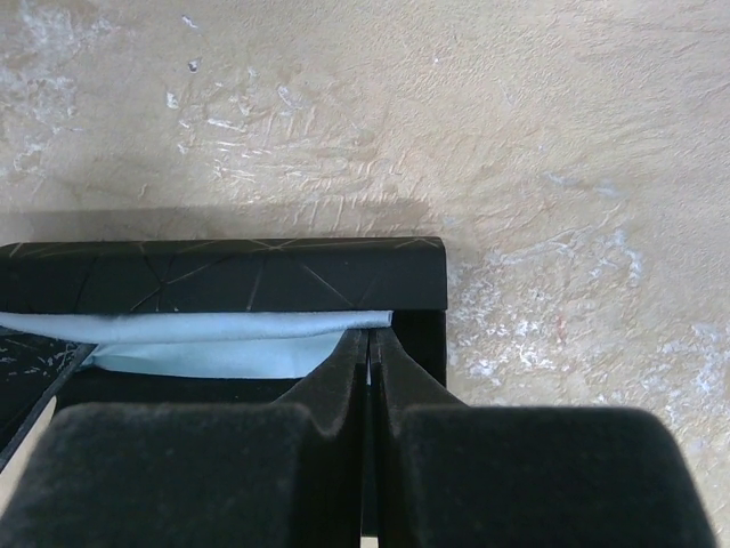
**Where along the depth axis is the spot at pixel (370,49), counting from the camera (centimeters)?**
15 cm

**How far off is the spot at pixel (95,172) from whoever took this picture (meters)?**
0.16 m

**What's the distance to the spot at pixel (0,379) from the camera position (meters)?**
0.14 m

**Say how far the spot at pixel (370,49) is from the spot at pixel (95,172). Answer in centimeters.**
11 cm

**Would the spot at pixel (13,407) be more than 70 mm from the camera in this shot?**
Yes

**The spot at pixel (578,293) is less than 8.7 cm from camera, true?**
No

